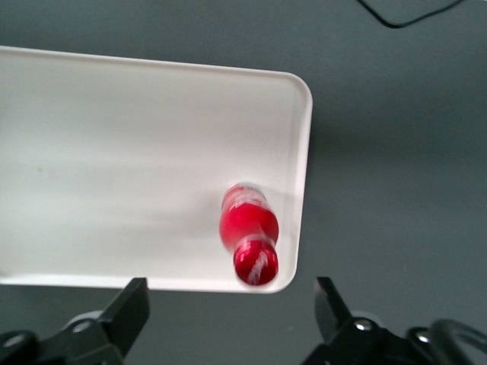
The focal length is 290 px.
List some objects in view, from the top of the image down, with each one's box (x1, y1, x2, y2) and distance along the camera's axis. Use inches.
- white plastic tray: [0, 47, 312, 293]; 13.1 in
- red bottle: [219, 184, 279, 286]; 9.6 in

